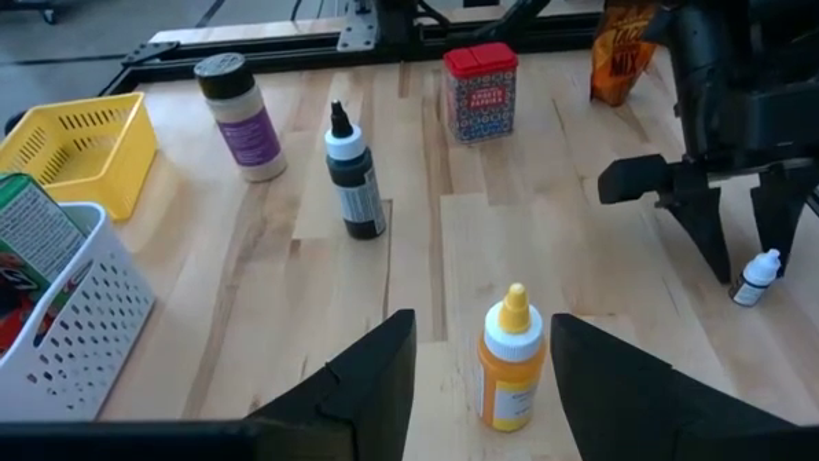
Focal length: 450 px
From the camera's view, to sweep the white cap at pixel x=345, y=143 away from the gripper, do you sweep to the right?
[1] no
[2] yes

[1]

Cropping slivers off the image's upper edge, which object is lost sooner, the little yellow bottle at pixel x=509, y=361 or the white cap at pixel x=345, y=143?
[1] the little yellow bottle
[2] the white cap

[2]

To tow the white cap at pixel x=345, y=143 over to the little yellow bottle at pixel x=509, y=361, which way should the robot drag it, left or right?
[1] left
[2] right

[2]

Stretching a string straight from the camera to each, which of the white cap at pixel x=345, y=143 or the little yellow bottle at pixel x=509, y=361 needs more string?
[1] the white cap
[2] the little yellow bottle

[1]

